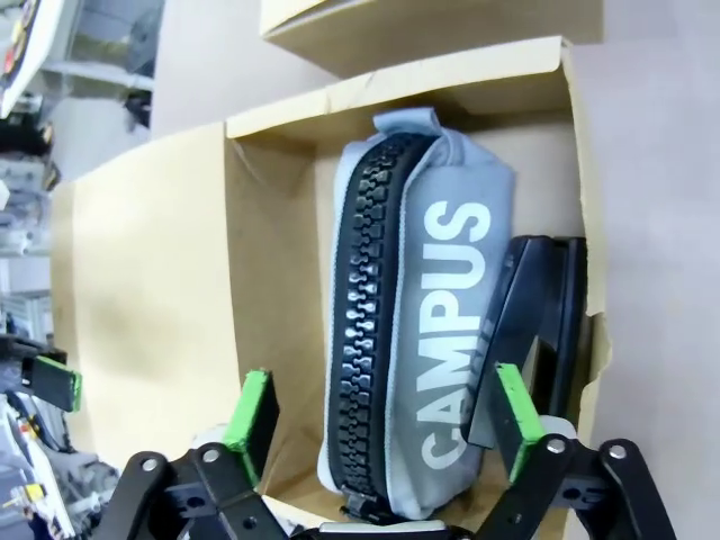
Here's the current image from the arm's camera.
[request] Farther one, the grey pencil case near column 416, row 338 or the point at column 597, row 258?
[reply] the grey pencil case near column 416, row 338
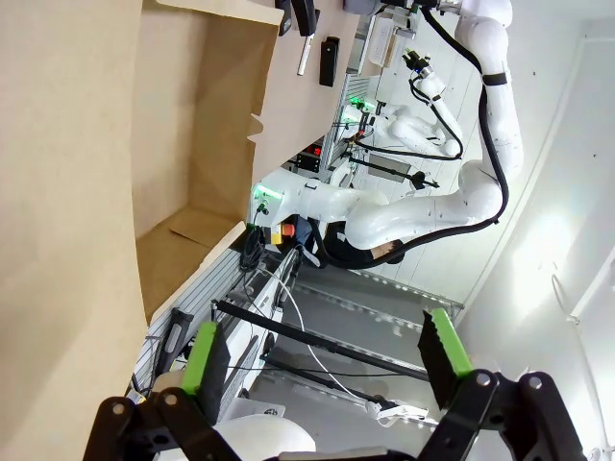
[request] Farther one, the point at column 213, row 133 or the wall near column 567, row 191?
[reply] the wall near column 567, row 191
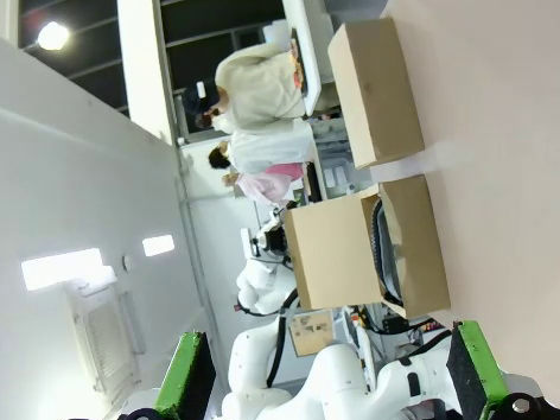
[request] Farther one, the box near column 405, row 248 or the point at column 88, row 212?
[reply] the point at column 88, row 212
